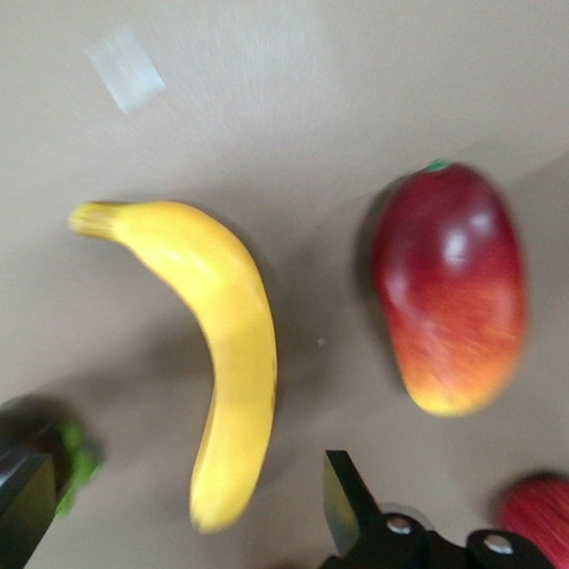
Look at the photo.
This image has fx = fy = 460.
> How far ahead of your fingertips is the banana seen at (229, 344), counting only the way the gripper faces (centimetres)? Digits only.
5.5
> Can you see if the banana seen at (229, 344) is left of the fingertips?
No
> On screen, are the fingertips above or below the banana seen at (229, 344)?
Below
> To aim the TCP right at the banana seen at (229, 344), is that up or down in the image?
up
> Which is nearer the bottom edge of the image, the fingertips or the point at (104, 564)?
The point at (104, 564)
